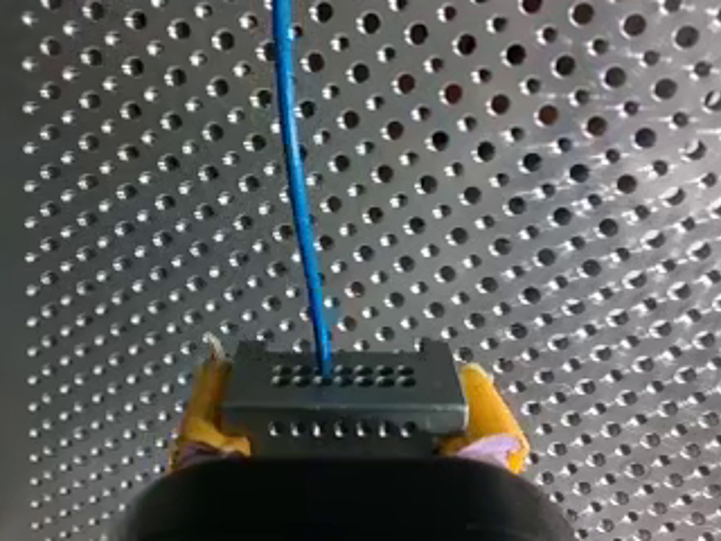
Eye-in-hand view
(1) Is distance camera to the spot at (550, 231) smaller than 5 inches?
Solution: No
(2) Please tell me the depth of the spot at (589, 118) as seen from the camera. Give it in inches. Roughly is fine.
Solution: Roughly 11 inches.
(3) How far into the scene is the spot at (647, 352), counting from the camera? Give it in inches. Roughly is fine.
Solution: The camera is 13 inches from the spot at (647, 352).
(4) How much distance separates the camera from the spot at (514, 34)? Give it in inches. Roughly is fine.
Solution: Its depth is about 11 inches.
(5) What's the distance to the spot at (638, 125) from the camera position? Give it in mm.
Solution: Its depth is about 282 millimeters.
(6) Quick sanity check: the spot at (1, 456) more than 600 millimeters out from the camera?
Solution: No
